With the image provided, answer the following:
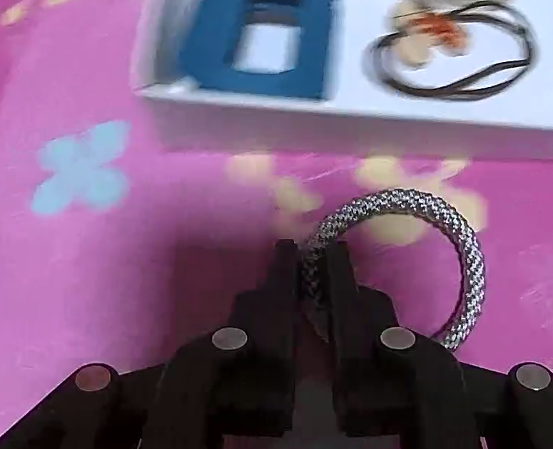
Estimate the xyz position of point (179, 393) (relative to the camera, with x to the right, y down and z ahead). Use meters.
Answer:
(-0.016, 0.028, 0.068)

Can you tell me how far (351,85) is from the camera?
153mm

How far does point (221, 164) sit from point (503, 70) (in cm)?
12.2

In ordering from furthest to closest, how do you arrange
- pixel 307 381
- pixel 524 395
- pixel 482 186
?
pixel 482 186 > pixel 307 381 > pixel 524 395

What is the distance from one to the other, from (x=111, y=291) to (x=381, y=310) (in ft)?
0.263

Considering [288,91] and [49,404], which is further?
[288,91]

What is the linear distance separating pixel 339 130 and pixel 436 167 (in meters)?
0.042

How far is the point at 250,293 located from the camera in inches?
3.94

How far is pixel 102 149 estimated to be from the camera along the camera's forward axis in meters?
0.143

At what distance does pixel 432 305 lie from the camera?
0.426ft

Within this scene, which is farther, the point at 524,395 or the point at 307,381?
the point at 307,381

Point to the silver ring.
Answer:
[406,254]

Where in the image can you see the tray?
(457, 127)

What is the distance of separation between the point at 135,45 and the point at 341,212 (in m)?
0.105

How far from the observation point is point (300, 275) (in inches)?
4.60

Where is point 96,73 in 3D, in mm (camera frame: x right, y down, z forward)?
(-71, -56, 153)

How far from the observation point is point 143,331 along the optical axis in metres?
0.124

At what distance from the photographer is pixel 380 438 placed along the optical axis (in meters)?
0.116

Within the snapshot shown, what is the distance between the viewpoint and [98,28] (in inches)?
6.33
